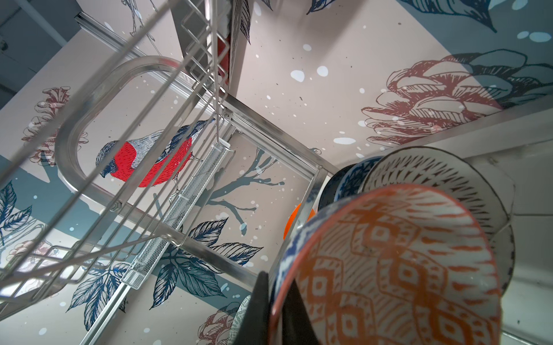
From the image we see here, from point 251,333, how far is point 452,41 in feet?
1.15

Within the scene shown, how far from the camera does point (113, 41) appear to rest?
2.138 ft

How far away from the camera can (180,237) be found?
0.20 metres

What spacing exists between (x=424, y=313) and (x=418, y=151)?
11.1 cm

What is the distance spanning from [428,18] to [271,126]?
228 millimetres

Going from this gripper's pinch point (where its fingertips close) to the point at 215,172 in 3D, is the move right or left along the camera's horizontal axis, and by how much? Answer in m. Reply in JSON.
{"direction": "left", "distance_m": 0.205}

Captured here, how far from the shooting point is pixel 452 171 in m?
0.16

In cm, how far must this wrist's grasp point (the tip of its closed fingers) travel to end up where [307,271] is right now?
2.9

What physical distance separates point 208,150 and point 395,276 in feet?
2.18

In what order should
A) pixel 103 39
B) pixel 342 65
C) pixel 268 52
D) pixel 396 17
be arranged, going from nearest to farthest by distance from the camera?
pixel 396 17 → pixel 342 65 → pixel 268 52 → pixel 103 39

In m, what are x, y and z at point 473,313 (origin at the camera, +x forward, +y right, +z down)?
(0.103, 0.105, 0.072)

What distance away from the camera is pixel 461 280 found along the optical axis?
0.11m

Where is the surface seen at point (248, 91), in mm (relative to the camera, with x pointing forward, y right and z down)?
(565, -78, -213)

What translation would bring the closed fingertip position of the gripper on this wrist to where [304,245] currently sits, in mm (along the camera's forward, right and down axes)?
(-21, 12, -24)

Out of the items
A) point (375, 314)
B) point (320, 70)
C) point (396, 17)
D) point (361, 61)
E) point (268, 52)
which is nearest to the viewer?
point (375, 314)

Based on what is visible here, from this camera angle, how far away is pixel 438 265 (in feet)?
0.38

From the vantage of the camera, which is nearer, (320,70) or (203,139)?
(320,70)

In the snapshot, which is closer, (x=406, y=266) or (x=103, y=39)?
(x=406, y=266)

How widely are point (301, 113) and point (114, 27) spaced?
661 mm

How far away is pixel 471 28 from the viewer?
22.3 centimetres

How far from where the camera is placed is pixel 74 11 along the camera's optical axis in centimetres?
62.1

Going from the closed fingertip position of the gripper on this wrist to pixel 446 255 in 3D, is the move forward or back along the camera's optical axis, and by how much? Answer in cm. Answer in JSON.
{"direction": "forward", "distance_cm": 1.8}

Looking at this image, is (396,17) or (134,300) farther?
(134,300)

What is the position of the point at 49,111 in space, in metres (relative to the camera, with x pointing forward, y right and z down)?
(0.602, -0.701, -0.171)

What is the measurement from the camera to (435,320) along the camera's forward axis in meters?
0.11

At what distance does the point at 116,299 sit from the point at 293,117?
2.336ft

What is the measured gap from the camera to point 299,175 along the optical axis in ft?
2.57
